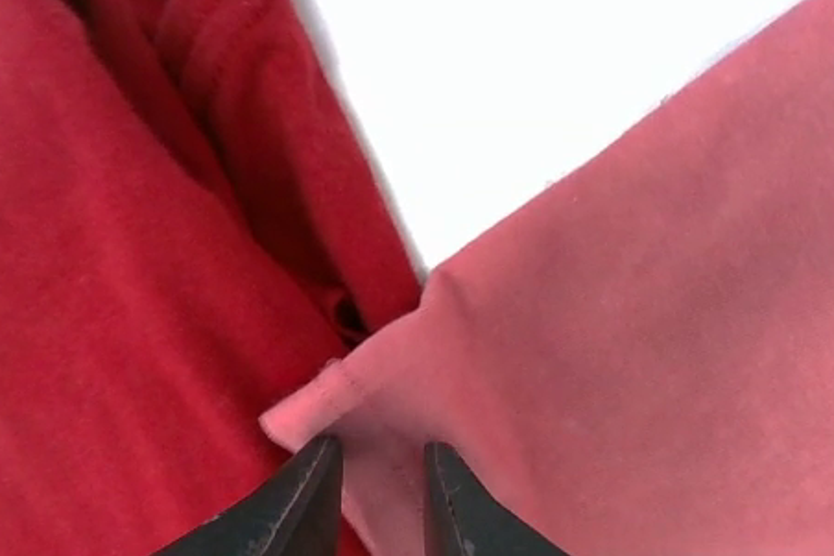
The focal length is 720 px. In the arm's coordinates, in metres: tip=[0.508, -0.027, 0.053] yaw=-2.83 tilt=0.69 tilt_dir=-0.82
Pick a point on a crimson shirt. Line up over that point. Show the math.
Crimson shirt: at (47, 287)
Going straight down, the gripper lands at: (381, 454)
Offset right in the image ≈ -0.068 m
Offset up in the image ≈ 0.033 m
Image right, in the arm's axes = (cos(yaw), sin(yaw)) = (cos(-2.83), sin(-2.83)) = (-0.952, -0.307)
Image up, in the arm's axes = (-sin(yaw), cos(yaw)) = (0.307, -0.952)
Move = offset right * image right + offset up * image up = -0.068 * (-0.952, -0.307) + 0.033 * (0.307, -0.952) = (0.075, -0.011) m
New position = tip + move = (0.508, -0.027) + (0.075, -0.011) = (0.583, -0.038) m
Distance to move = sqrt(0.075^2 + (-0.011)^2) = 0.076 m
Lined up already (within 0.02 m)? 0.076 >= 0.02, so no
